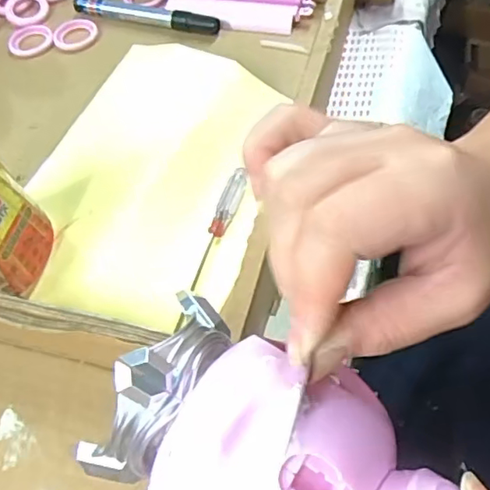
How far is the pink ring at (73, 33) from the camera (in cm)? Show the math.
Edges: (52, 35), (98, 35)
Actual span: about 3.9 cm
Span in pixels = 98 - 52 = 46 px
Focal length: about 560 px
Depth = focal length * actual span / span in pixels = 560 * 3.9 / 46 = 47.5 cm
